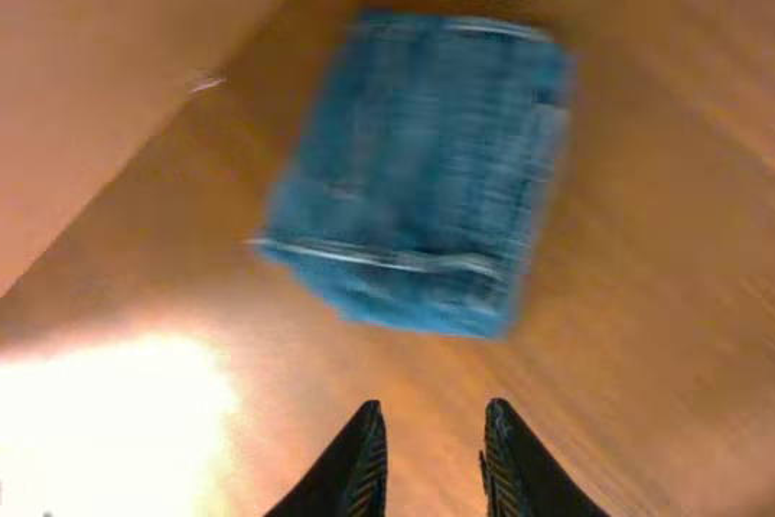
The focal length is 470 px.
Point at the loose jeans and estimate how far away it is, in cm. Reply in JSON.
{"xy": [417, 171], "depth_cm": 35.5}
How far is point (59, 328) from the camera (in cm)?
45.8
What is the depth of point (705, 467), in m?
0.346
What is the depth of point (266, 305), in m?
0.422
